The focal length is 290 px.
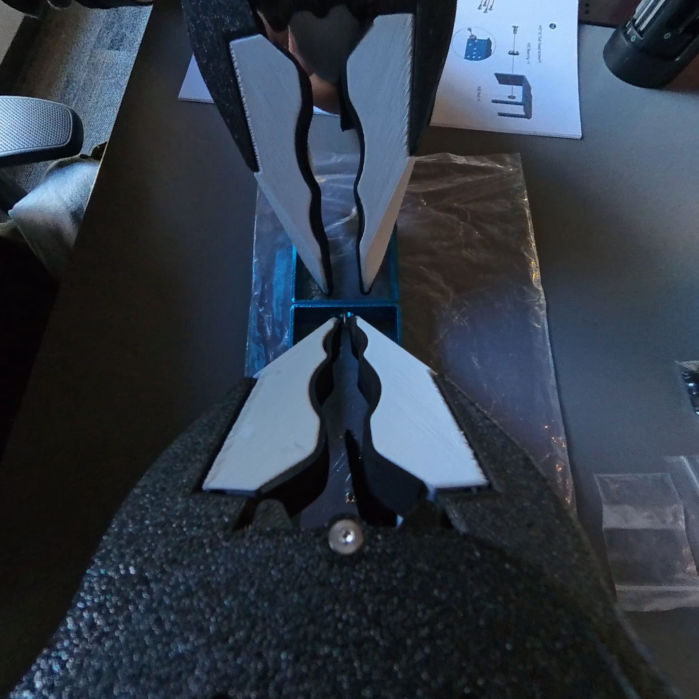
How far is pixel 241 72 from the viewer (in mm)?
110

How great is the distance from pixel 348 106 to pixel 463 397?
0.12 m

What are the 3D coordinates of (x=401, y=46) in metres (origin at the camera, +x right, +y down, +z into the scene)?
(0.018, -0.106, 0.103)

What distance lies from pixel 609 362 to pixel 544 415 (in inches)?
2.02

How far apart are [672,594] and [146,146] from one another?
398mm

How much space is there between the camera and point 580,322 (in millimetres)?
173

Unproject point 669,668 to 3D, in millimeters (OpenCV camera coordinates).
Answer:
(145, 145, 133)

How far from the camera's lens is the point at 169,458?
69 mm

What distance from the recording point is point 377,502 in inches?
5.94

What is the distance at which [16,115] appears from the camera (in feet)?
1.14

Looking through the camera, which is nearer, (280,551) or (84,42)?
(280,551)

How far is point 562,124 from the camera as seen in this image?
20.6 cm

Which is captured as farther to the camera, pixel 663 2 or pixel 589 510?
pixel 663 2

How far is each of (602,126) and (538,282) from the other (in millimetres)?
134

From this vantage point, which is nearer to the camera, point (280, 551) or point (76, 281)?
point (280, 551)

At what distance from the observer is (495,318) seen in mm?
174

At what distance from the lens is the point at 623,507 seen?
149 millimetres
